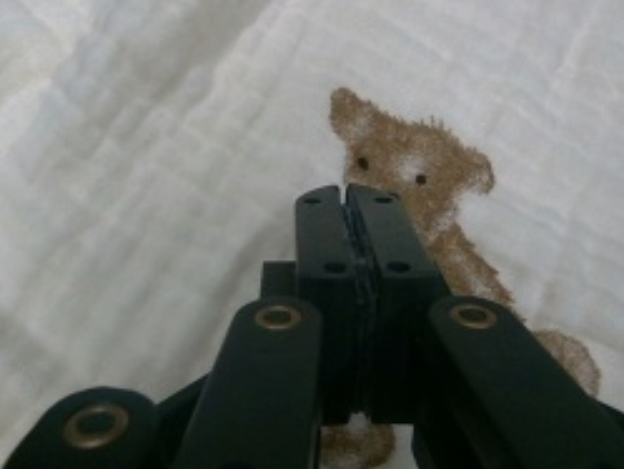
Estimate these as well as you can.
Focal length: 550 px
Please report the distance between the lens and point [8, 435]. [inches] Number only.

3.8

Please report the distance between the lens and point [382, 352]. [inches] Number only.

3.2

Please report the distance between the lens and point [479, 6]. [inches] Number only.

5.4

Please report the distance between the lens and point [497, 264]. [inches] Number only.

4.6

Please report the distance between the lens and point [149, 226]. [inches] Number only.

4.4

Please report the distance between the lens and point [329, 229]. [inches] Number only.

3.6

